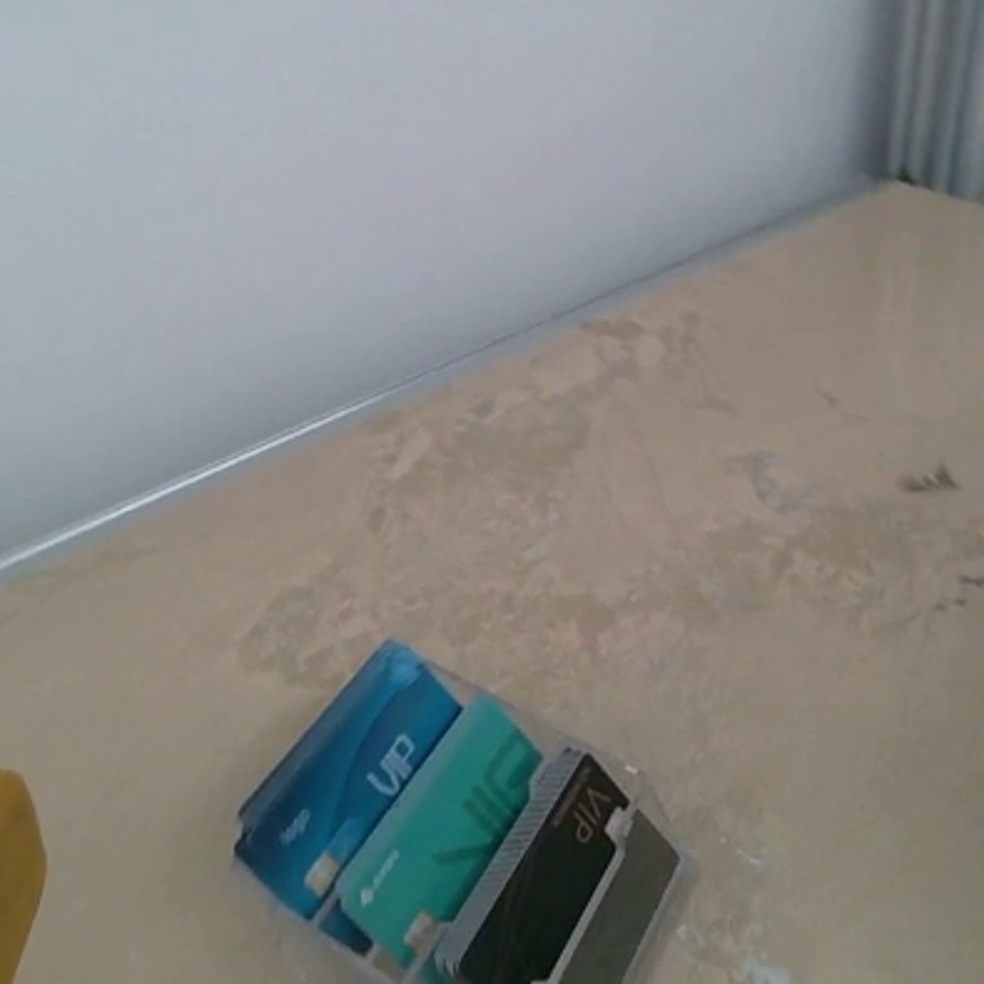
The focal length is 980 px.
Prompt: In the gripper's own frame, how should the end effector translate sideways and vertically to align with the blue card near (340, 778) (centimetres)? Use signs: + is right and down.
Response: [-5.6, 17.1]

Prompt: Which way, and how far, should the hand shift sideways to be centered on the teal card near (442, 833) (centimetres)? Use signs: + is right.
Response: -2.1

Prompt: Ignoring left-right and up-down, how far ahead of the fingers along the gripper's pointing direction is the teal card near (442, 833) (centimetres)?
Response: 16.2

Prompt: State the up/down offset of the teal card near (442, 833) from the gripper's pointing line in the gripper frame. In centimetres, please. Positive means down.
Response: 18.4

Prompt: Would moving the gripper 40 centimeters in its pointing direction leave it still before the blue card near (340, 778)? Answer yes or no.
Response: no

